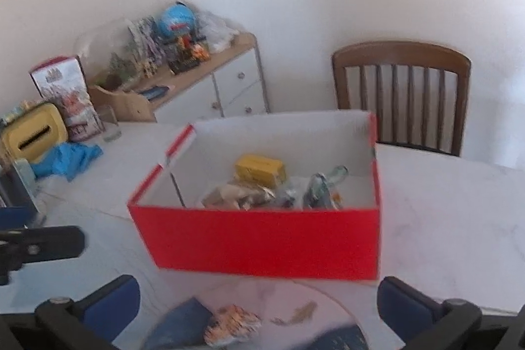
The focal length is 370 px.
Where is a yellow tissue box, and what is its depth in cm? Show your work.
Location: (259, 169)
Edges: (235, 165), (286, 176)
Size in the image = √((286 - 235)² + (176 - 165)²) = 52 px
Real size ≈ 7.9 cm
Depth = focal length · real size / size in the image = 370 · 7.9 / 52 = 56.2 cm
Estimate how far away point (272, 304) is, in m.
0.40
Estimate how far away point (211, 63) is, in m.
1.18
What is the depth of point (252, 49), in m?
1.31
